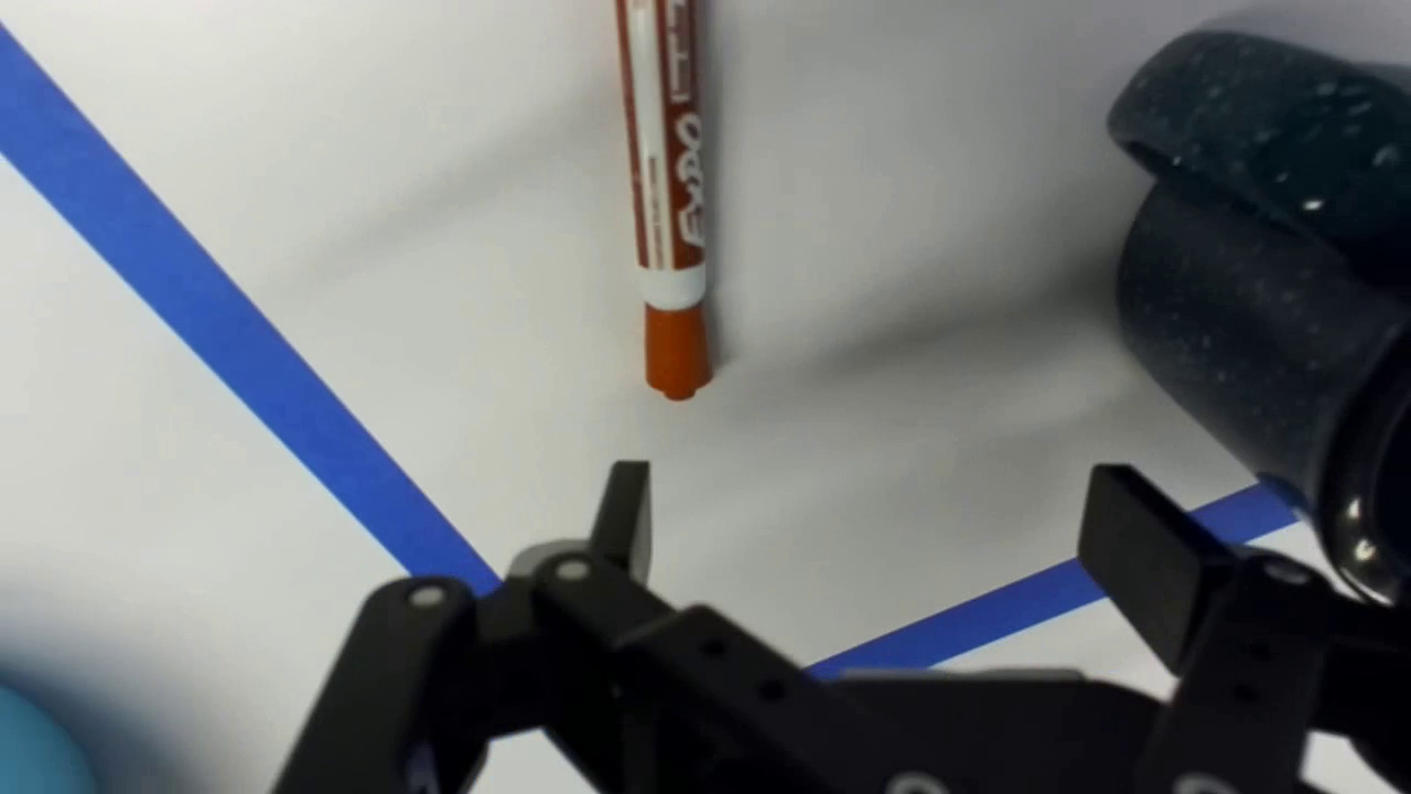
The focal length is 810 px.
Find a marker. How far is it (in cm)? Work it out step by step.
Pixel: (658, 271)
Endpoints: (634, 201), (703, 195)
Size in the image = √((703 - 634)² + (201 - 195)²) = 69 px
Physical size ≈ 1.7 cm
Depth = focal length × physical size / size in the image = 810 × 1.7 / 69 = 20.0 cm
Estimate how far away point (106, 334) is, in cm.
21.6
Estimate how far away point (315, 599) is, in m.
0.27
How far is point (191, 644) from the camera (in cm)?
27.2
